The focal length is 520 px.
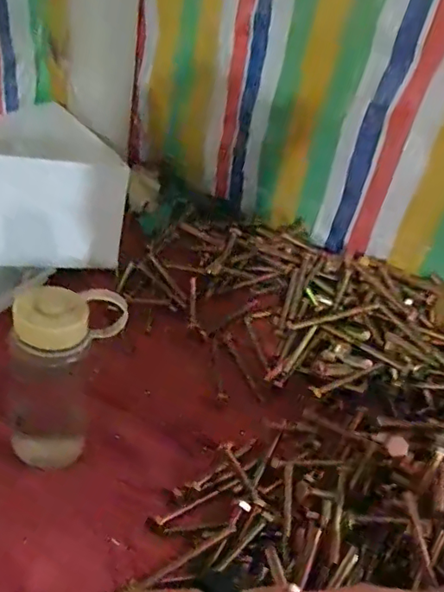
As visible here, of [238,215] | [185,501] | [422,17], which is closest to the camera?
[185,501]

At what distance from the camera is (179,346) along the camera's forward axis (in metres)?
0.59

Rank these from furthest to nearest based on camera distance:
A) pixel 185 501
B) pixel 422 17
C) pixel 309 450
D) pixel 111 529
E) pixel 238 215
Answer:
pixel 238 215, pixel 422 17, pixel 309 450, pixel 185 501, pixel 111 529

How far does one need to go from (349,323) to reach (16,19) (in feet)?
1.92

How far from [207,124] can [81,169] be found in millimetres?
246

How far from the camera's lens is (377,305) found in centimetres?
65.9

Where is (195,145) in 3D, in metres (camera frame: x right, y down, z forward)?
(-0.047, -0.208, 0.839)

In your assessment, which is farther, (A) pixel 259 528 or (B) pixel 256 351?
(B) pixel 256 351

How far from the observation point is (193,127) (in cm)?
83.5

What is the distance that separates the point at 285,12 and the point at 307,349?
378 millimetres

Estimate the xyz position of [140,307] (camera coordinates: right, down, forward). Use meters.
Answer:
(-0.100, 0.017, 0.630)

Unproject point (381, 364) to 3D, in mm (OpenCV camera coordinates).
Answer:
(168, 80, 593)

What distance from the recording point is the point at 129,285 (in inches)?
26.51

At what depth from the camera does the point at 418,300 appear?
0.67m

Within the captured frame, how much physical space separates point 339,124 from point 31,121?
457mm

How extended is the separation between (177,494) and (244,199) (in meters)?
0.48

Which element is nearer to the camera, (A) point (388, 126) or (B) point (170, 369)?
(B) point (170, 369)

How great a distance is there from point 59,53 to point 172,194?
251 millimetres

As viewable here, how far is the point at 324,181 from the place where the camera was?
28.52 inches

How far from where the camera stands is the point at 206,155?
2.737 ft

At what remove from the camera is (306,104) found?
0.71 meters

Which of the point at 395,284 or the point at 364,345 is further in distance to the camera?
the point at 395,284

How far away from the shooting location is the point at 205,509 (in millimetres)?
450
